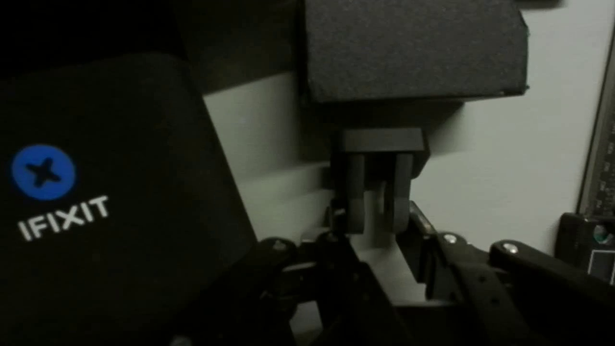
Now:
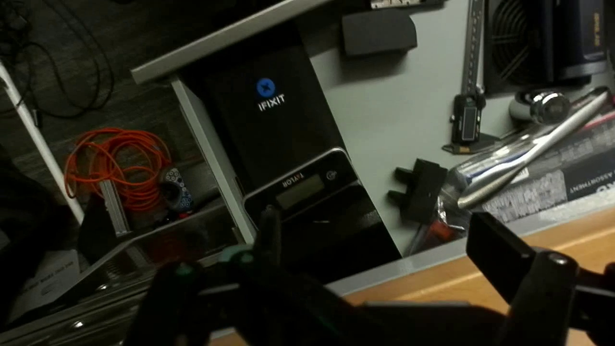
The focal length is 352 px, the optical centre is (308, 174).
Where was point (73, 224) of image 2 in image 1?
out of view
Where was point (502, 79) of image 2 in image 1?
out of view
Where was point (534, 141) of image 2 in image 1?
out of view
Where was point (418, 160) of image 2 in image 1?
out of view
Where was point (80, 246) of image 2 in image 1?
out of view
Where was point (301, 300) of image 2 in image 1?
on the gripper
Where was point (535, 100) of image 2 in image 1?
out of view
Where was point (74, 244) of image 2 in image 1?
out of view
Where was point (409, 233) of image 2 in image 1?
out of view
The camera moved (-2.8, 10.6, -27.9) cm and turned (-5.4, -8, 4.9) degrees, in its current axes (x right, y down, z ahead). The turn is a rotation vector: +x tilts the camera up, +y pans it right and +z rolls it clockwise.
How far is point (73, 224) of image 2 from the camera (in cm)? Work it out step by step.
In image 1: out of view, so can't triangulate
Depth ≈ 142.2 cm
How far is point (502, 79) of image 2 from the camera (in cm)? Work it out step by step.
In image 1: out of view, so can't triangulate
Depth ≈ 44.1 cm
